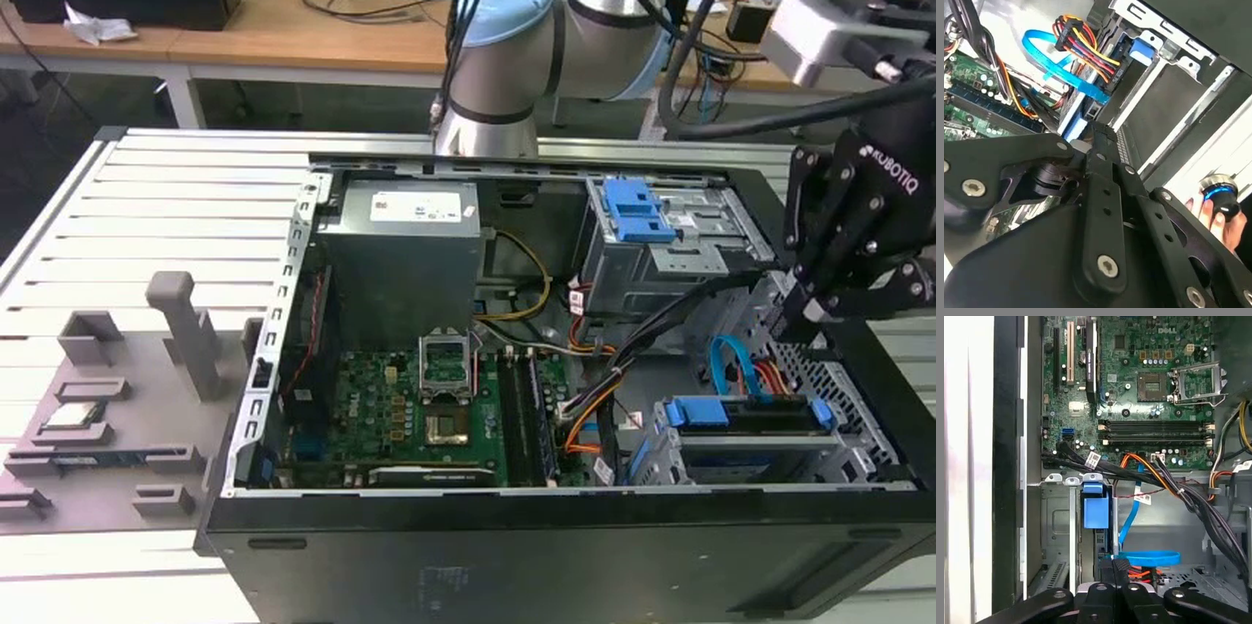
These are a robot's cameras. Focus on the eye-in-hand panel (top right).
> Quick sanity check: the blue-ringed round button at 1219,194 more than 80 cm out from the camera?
No
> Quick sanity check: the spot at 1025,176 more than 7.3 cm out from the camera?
Yes
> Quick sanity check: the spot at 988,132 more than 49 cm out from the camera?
No
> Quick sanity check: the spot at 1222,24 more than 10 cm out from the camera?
Yes
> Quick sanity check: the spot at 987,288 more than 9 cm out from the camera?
No
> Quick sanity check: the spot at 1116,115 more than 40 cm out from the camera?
No
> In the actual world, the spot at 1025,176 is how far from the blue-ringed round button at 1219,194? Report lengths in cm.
41.5
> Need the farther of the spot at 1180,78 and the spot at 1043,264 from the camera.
spot at 1180,78
